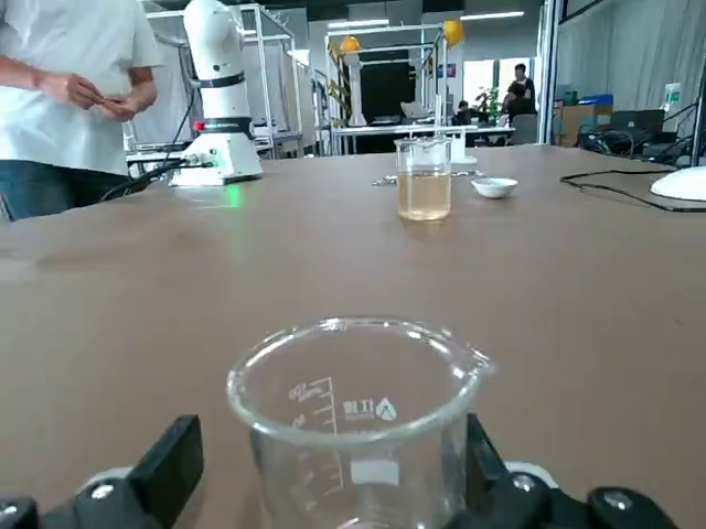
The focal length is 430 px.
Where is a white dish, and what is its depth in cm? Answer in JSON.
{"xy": [493, 187], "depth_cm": 64.4}
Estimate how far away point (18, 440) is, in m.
0.19
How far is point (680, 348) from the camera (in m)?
0.23
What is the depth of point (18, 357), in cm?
26.4
